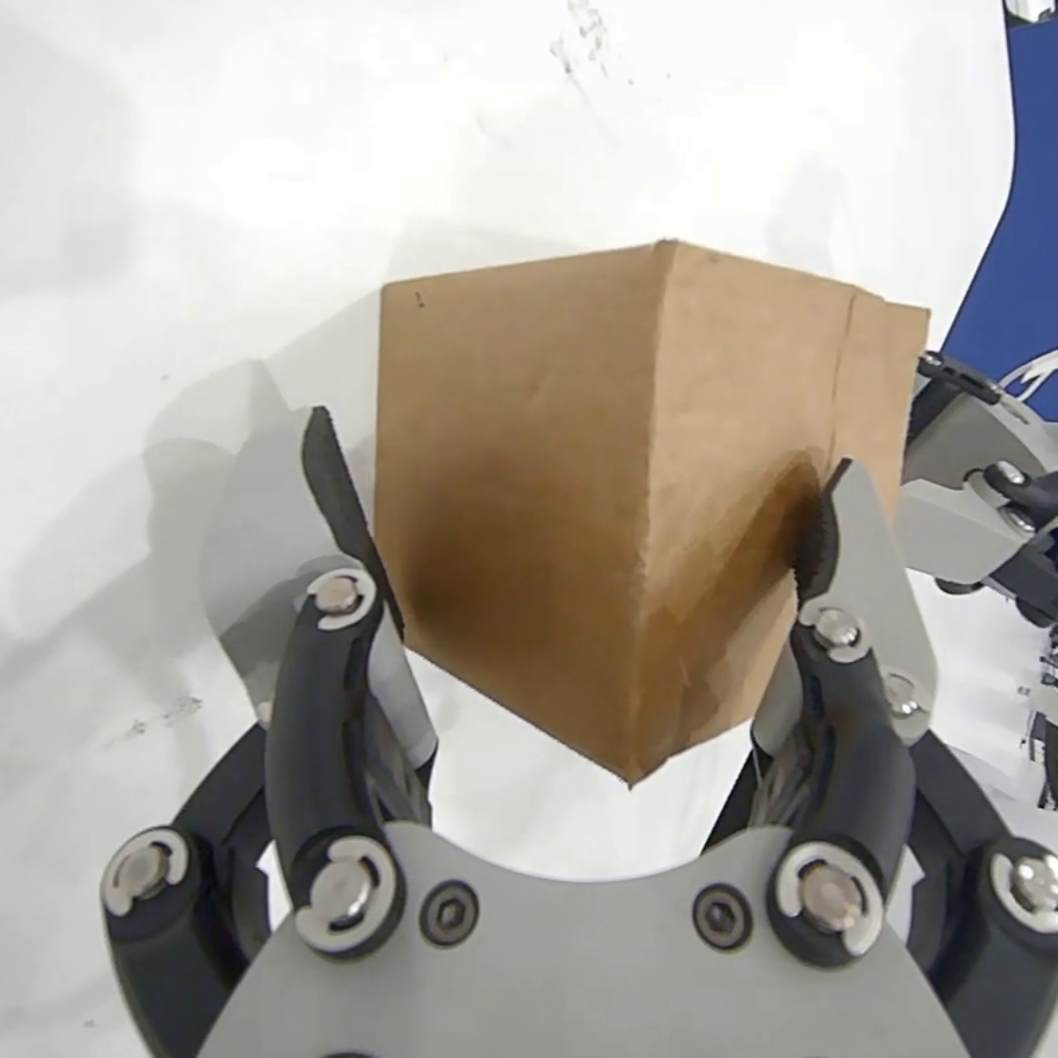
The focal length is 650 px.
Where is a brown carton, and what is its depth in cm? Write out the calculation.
Pixel: (608, 496)
Endpoints: (578, 752), (667, 240)
Size in the image = √((667 - 578)² + (752 - 240)²) = 520 px
Physical size ≈ 8.2 cm
Distance = focal length × physical size / size in the image = 650 × 8.2 / 520 = 10.2 cm
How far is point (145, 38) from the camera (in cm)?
10.4
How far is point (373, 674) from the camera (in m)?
0.09
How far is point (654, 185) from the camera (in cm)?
20.1
